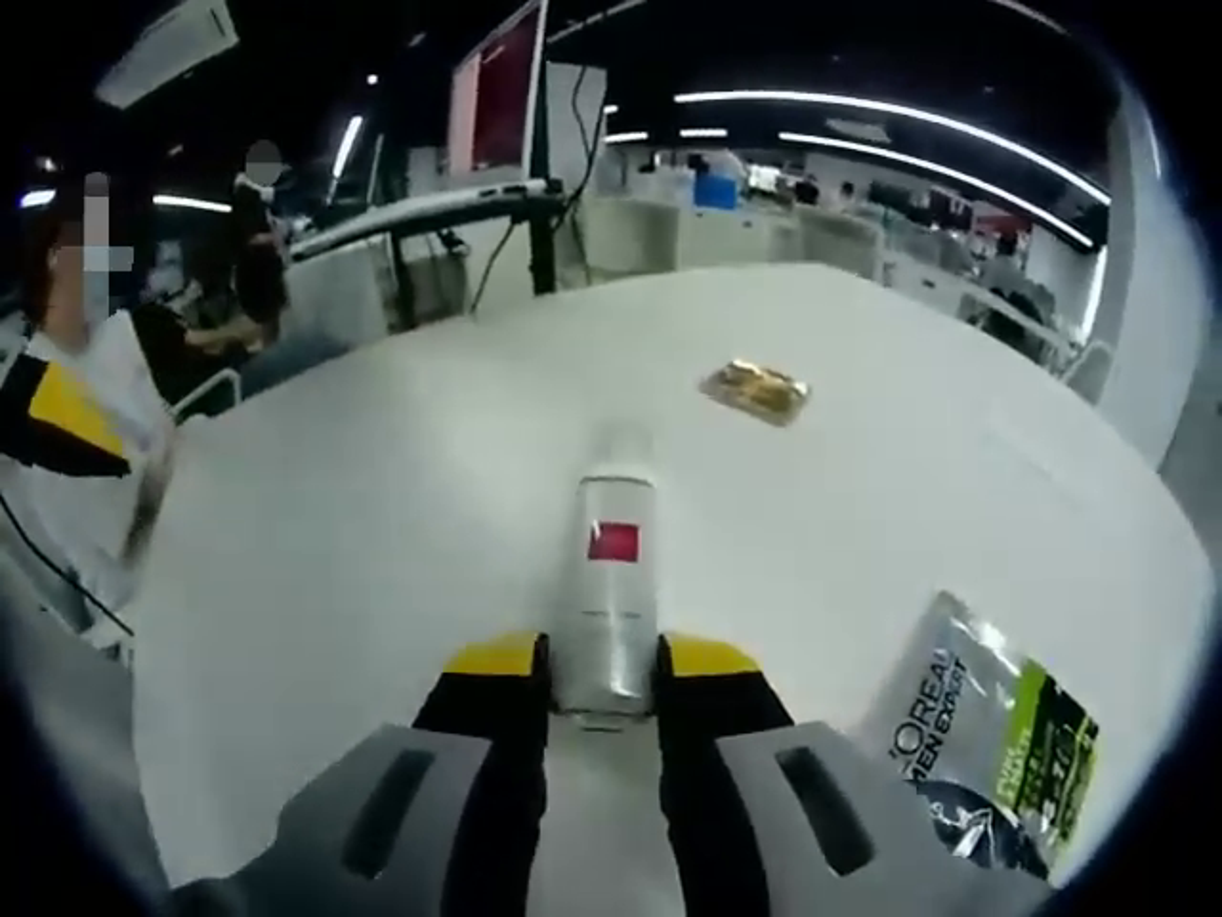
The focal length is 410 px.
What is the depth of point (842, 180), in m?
3.007
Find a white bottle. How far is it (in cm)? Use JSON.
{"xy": [613, 574], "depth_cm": 12.4}
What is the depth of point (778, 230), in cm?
184.9
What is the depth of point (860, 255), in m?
1.302
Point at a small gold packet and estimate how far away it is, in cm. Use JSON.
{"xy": [755, 390], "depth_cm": 25.5}
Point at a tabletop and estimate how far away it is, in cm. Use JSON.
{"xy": [380, 497], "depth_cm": 17.8}
